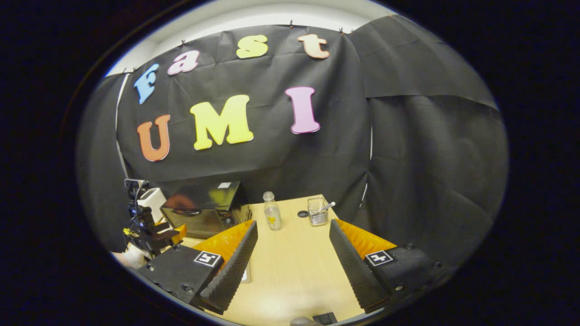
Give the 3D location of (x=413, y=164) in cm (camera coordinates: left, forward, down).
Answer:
(-55.9, 47.2, -1.6)

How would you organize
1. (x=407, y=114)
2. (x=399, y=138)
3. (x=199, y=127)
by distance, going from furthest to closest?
1. (x=199, y=127)
2. (x=399, y=138)
3. (x=407, y=114)

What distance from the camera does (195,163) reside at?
0.682 metres

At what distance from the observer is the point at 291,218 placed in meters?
0.624

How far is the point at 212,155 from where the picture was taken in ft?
2.314

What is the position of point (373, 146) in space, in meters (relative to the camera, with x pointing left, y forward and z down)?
(-0.503, 0.763, -0.146)

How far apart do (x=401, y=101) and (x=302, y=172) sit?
2.256 ft

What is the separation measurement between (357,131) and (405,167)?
0.368 meters

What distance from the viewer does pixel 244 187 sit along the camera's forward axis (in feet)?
2.572

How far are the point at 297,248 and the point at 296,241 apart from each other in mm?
42

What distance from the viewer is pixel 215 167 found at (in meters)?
0.725

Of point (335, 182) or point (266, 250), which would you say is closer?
point (266, 250)

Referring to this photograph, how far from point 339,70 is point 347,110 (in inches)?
11.52

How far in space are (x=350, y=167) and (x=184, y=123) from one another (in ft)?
3.343

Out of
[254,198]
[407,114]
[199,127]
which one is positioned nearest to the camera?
[407,114]

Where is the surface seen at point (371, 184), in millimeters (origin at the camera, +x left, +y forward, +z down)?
(-532, 828, 123)

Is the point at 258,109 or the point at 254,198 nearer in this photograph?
the point at 258,109

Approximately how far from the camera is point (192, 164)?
26.59 inches

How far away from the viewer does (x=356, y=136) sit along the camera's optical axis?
76.9cm

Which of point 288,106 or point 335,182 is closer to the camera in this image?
point 288,106

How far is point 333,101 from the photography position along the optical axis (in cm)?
70.8

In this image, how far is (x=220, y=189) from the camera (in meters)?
0.549

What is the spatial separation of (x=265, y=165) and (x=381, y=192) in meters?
0.703
